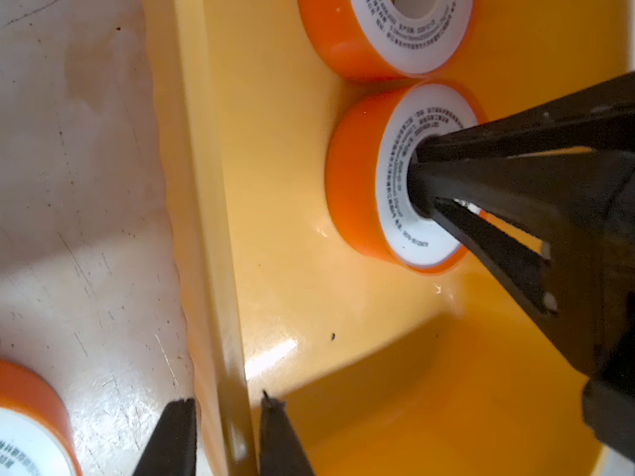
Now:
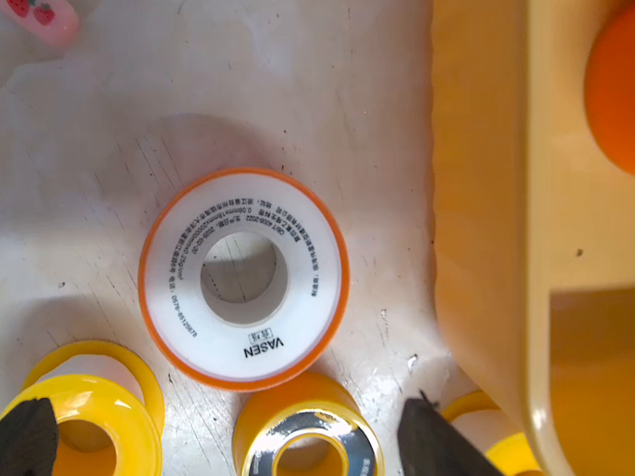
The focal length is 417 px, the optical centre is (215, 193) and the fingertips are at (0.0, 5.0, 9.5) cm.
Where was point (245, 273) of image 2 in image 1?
out of view
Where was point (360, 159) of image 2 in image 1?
[101, 305]
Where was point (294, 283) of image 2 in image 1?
out of view
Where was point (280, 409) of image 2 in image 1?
out of view
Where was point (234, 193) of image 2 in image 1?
out of view
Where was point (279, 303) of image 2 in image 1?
out of view
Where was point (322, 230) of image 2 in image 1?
[44, 442]
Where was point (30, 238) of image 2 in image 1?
out of view
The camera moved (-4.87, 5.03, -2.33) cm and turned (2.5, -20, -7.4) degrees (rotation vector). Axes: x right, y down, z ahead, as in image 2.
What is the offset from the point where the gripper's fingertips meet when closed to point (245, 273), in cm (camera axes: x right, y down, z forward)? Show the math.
Match in image 1: out of view, so can't triangulate
Depth by eye ≈ 16.2 cm
Right of the camera ≈ 1.2 cm
Down from the camera ≈ 2.9 cm
Offset = (right, down, depth) − fingertips = (1.2, 2.9, 16.2) − (0.0, 5.0, 9.5) = (1.2, -2.1, 6.7) cm
If I closed now, would that point be between the fingertips? no
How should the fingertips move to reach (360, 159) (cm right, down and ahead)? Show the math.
Match in image 1: (101, 305)
Lens distortion: small
Without the rotation = (101, 305) rotated by (-2.5, 20, 7.4) degrees = (234, 314)
Parallax in y = 314 − 159 = 155 px
Pixels from centre = 314 − 193 = 121 px
Depth = (focal length × move down − pixels from centre × move ahead) / parallax = (417 × 5.03 − 121 × (-2.33)) / 155 = (2097.51 − (-281.93)) / 155 = 2379.44 / 155 = 15.4 cm
Right of the camera = (x − centre x) × depth / focal length = (360 − 215) × 15.4 / 417 = 5.4 cm
Down from the camera = (y − centre y) × depth / focal length = (159 − 193) × 15.4 / 417 = -1.3 cm
Offset = (right, down, depth) − fingertips = (5.4, -1.3, 15.4) − (0.0, 5.0, 9.5) = (5.4, -6.3, 5.9) cm
If I closed now, would that point be between the fingertips? no
